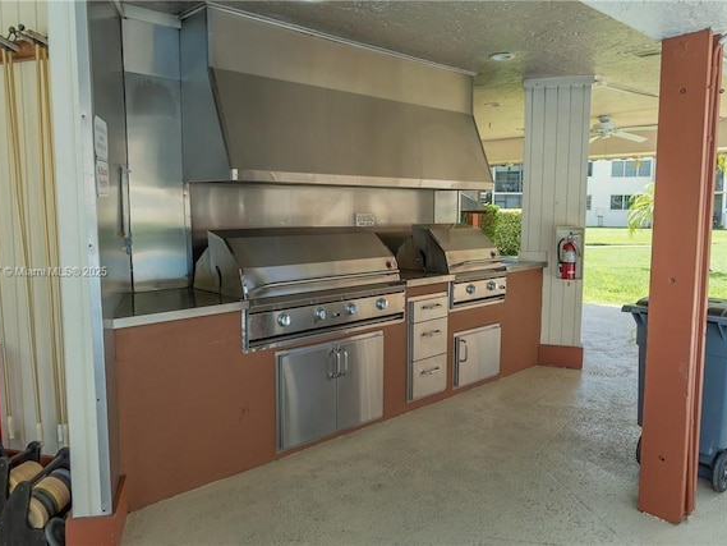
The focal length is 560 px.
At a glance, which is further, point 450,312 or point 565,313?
point 565,313

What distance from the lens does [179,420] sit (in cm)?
271

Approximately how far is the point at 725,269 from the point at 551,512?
12.2m

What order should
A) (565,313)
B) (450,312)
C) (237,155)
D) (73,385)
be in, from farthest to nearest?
(565,313), (450,312), (237,155), (73,385)

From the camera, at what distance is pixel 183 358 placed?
2.70 metres

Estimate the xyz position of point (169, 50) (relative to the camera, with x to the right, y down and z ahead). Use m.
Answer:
(-1.14, -1.30, 3.27)

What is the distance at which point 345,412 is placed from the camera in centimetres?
343

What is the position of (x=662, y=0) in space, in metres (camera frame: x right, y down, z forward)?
(1.08, -0.98, 2.05)

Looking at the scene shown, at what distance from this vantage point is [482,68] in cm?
456

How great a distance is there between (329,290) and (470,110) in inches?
93.4

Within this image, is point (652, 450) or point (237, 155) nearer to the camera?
point (652, 450)

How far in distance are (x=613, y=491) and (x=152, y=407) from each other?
7.49 ft

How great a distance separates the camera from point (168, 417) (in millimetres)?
2672

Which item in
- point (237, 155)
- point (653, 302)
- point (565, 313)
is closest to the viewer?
point (653, 302)

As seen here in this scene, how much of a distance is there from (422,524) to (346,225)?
241cm

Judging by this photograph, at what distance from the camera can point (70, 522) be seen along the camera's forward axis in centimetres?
221

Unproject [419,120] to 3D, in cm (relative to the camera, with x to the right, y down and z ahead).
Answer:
(43, -117, 434)

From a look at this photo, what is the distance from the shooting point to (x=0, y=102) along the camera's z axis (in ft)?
8.84

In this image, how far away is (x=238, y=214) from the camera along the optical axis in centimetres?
369

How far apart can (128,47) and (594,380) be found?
4.19 meters

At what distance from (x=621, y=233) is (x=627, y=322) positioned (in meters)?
16.6

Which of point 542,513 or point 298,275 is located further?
point 298,275

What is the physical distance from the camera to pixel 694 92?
234 centimetres
